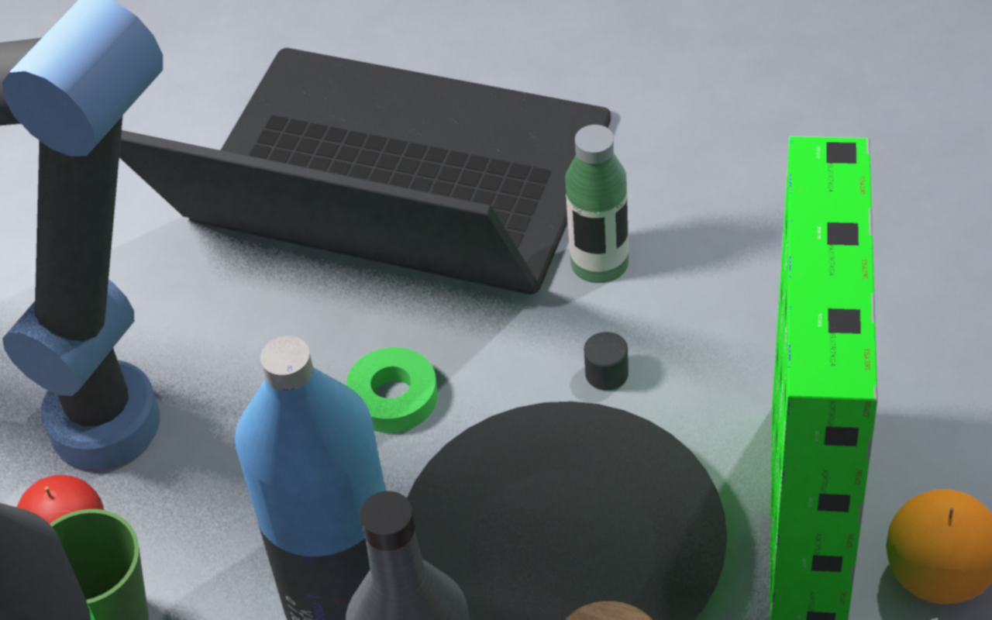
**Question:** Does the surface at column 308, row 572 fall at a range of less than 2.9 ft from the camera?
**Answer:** Nope

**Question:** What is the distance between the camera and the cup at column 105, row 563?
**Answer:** Estimated at 4.7 ft.

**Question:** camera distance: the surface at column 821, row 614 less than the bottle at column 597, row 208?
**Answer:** Yep

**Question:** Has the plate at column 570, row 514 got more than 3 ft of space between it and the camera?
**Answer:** Yep

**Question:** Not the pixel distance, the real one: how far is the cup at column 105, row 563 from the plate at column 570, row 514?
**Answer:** Best guess: 1.1 ft.

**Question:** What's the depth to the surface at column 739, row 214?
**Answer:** The camera is 5.4 ft from the surface at column 739, row 214.

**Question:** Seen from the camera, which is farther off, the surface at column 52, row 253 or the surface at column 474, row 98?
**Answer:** Looks like the surface at column 474, row 98.

